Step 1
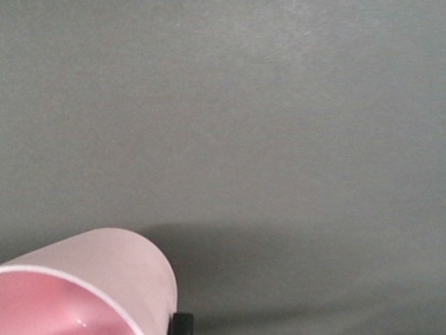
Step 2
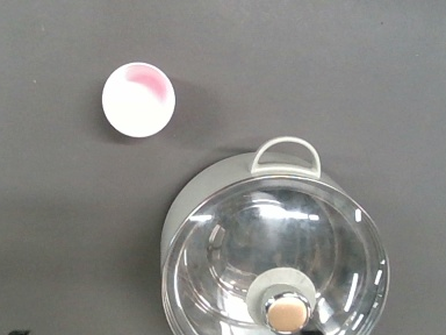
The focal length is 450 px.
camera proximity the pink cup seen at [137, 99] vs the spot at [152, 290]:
pink cup seen at [137, 99]
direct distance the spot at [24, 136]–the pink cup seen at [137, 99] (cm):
15.4
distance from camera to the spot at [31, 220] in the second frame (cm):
56.0
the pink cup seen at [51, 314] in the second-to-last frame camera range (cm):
19.2
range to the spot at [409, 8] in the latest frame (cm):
55.8
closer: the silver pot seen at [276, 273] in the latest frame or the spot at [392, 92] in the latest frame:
silver pot seen at [276, 273] in the latest frame
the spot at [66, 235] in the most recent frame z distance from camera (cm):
56.9
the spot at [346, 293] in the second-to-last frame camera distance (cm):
22.9
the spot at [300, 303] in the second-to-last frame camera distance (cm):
22.8
